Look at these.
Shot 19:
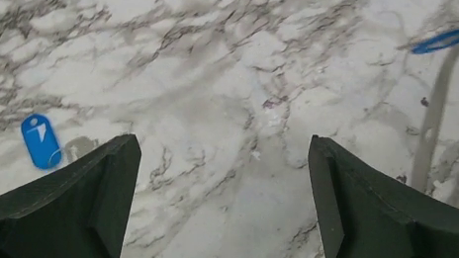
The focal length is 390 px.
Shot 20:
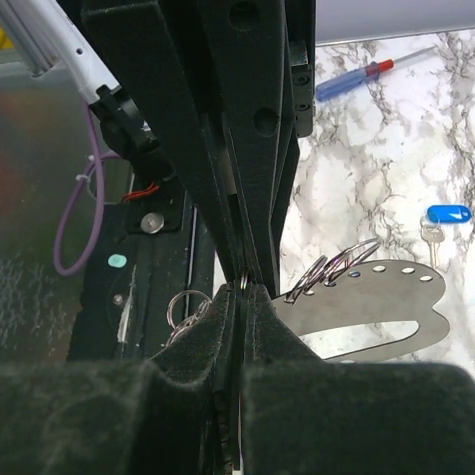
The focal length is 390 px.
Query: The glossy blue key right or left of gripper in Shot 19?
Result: left
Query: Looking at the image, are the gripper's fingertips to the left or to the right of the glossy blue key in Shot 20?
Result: left
